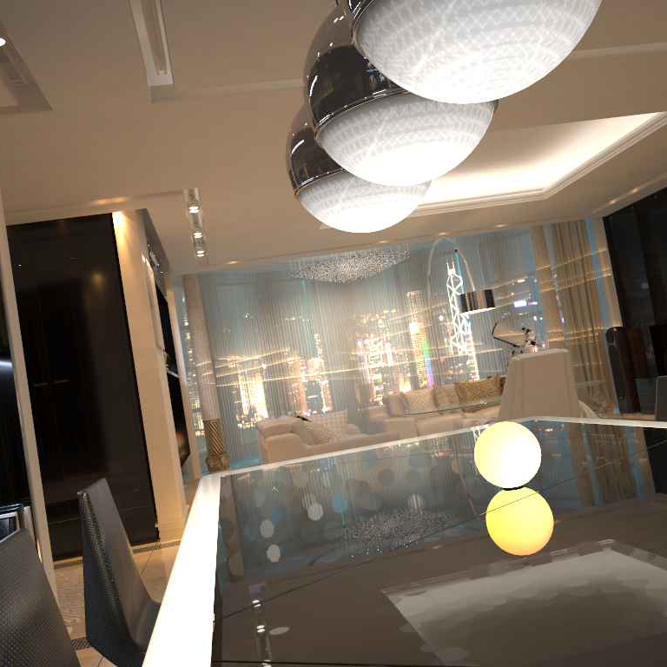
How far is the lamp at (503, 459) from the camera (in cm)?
147.6
